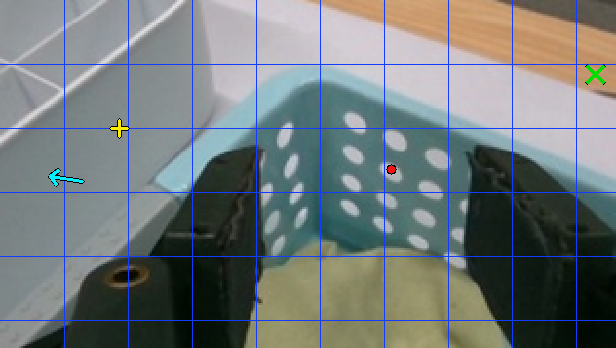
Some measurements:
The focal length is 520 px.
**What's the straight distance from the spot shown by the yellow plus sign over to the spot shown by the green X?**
approx. 27.7 cm

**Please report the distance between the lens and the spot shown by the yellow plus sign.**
approx. 20.5 cm

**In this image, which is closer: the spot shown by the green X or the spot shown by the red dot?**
the spot shown by the red dot

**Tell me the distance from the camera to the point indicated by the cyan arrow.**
approx. 18.4 cm

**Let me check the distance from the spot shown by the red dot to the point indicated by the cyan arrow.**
approx. 12.0 cm

